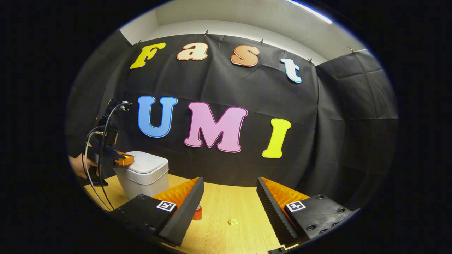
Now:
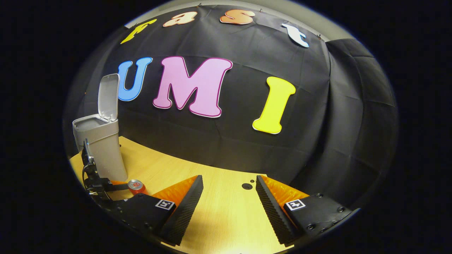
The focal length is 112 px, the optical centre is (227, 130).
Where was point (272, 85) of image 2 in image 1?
[275, 125]
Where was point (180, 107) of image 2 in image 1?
[209, 146]
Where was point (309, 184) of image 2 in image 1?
[307, 190]
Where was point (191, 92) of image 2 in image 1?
[218, 135]
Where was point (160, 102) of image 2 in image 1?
[191, 142]
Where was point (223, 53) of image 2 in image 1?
[239, 101]
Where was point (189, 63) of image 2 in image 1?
[214, 110]
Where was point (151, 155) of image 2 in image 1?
[182, 182]
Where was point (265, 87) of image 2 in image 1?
[269, 127]
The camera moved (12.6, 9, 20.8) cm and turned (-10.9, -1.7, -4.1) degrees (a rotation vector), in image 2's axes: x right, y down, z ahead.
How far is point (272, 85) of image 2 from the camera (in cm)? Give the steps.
Same point in image 1: (275, 125)
Lens distortion: too large to triangulate
Estimated depth ≈ 44.9 cm
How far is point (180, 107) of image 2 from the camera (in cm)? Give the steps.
Same point in image 1: (209, 146)
Lens distortion: too large to triangulate
Estimated depth ≈ 47.5 cm
